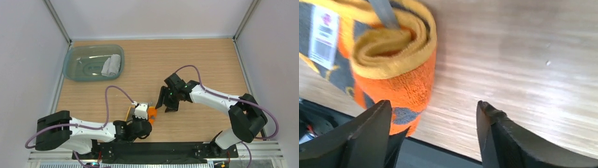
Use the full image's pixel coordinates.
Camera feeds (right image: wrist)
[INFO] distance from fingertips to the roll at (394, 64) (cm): 3
